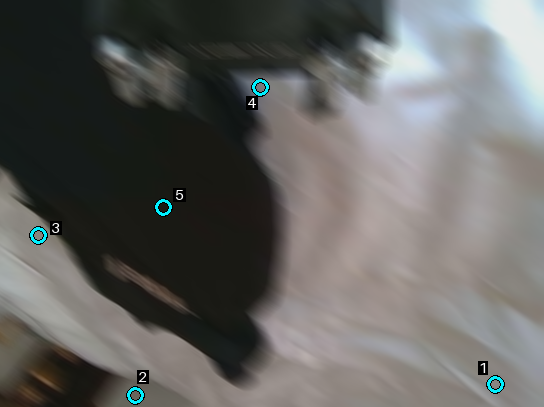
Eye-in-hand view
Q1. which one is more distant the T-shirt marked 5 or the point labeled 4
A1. The T-shirt marked 5

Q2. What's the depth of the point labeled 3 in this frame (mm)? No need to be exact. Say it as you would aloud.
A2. Seven hundred twenty-three millimetres

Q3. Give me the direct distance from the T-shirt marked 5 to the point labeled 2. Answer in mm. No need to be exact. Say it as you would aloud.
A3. Three thousand seven hundred twenty-three millimetres

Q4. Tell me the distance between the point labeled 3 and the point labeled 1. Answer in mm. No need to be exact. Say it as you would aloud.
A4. Seven hundred sixty-four millimetres

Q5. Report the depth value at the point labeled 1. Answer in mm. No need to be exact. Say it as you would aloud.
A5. Three hundred one millimetres

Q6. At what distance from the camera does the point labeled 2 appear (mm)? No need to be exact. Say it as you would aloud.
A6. Three thousand four hundred fifty-eight millimetres

